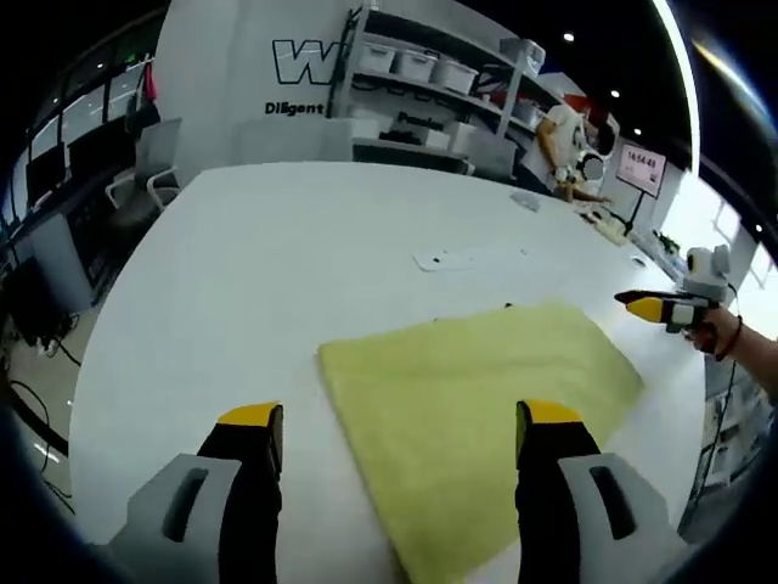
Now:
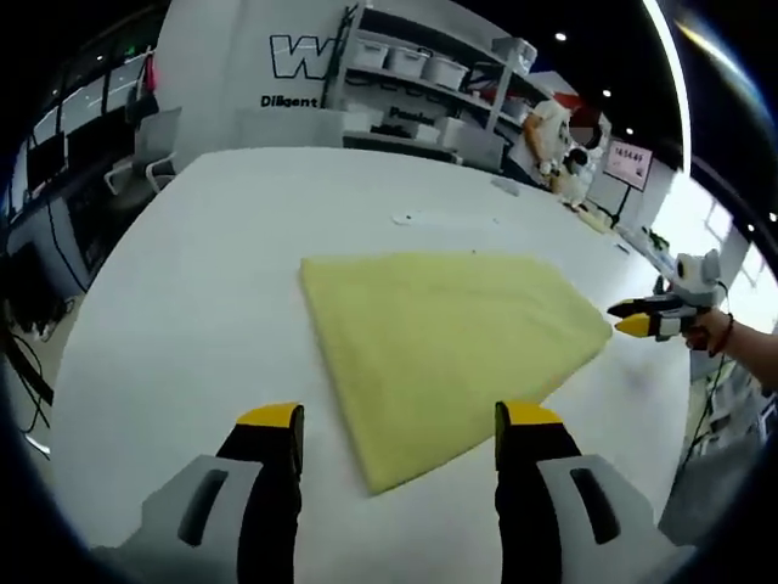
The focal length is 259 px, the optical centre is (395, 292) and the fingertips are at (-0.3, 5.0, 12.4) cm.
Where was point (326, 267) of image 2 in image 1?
[349, 351]
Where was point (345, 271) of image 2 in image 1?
[372, 358]
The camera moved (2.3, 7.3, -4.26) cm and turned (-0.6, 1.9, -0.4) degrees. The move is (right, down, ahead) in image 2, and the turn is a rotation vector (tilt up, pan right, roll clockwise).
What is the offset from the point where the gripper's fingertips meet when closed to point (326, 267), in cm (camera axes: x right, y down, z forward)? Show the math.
Match in image 1: (349, 351)
Lens distortion: small
Corrected for the turn = (349, 351) rotated by (0.6, -1.9, 0.4) degrees = (340, 348)
Parallax in y = 348 - 267 = 81 px
Pixels from centre = 348 - 292 = 56 px
Depth = (focal length · move down - pixels from centre · move ahead) / parallax = (259 · 7.3 - 56 · (-4.26)) / 81 = (1890.7 - (-238.56)) / 81 = 2129.26 / 81 = 26.3 cm
Right of the camera ≈ -7.2 cm
Down from the camera ≈ -2.6 cm
From the fingertips = (right, down, depth) - fingertips = (-7.2, -2.6, 26.3) - (-0.3, 5.0, 12.4) = (-6.9, -7.6, 13.9) cm
Between the fingers? no
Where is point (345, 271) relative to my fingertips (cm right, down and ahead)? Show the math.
Match in image 1: (372, 358)
Lens distortion: small
Corrected for the turn = (372, 358) rotated by (0.6, -1.9, 0.4) degrees = (363, 355)
Parallax in y = 355 - 271 = 84 px
Pixels from centre = 355 - 292 = 63 px
Depth = (focal length · move down - pixels from centre · move ahead) / parallax = (259 · 7.3 - 63 · (-4.26)) / 84 = (1890.7 - (-268.38)) / 84 = 2159.08 / 84 = 25.7 cm
Right of the camera = (x - centre x) · depth / focal length = (345 - 395) · 25.7 / 259 = -5.0 cm
Down from the camera = (y - centre y) · depth / focal length = (271 - 292) · 25.7 / 259 = -2.1 cm
From the fingertips = (right, down, depth) - fingertips = (-5.0, -2.1, 25.7) - (-0.3, 5.0, 12.4) = (-4.7, -7.1, 13.3) cm
Between the fingers? no
